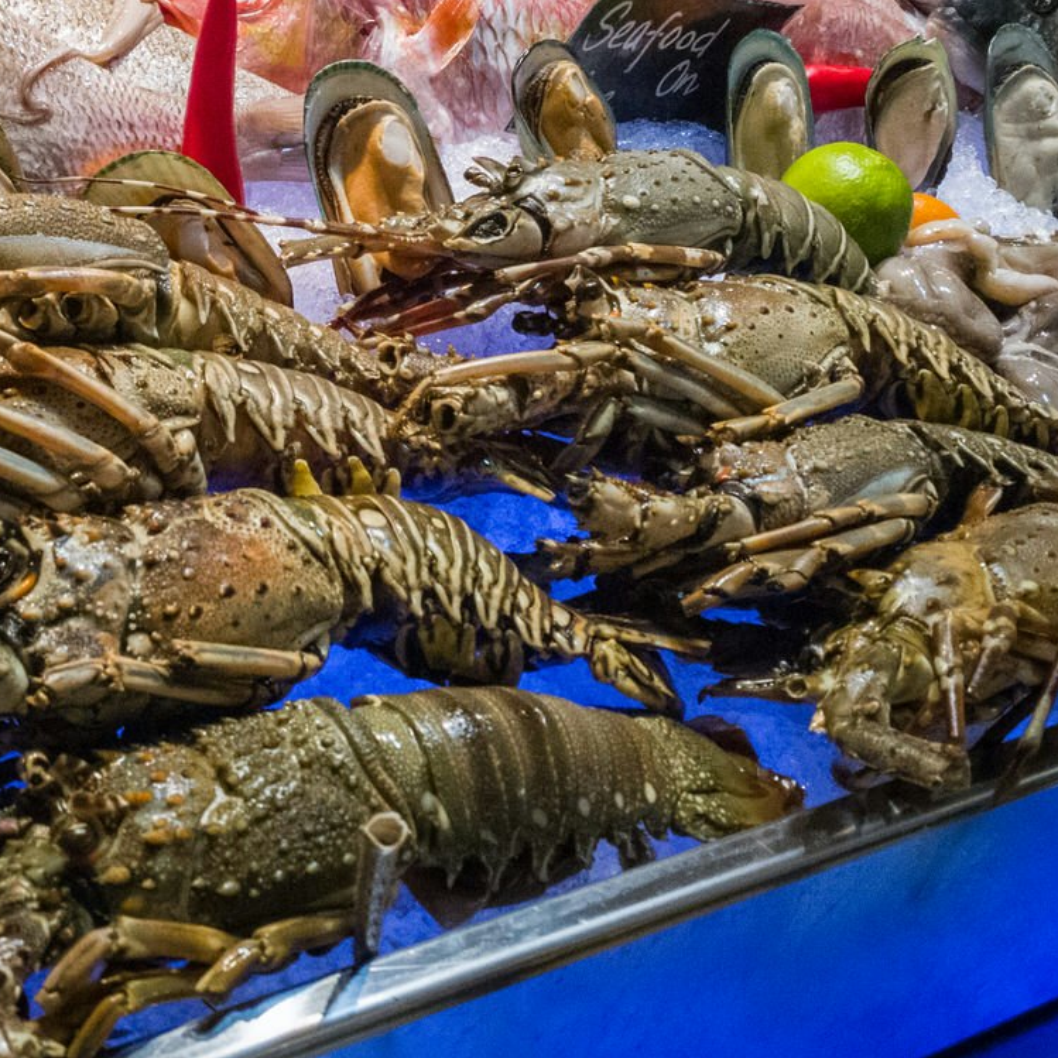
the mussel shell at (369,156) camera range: 1058 millimeters
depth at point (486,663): 847 millimeters
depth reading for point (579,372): 923 millimeters
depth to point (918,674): 823 millimeters
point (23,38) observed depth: 1103 millimeters
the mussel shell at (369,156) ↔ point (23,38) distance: 169 millimeters
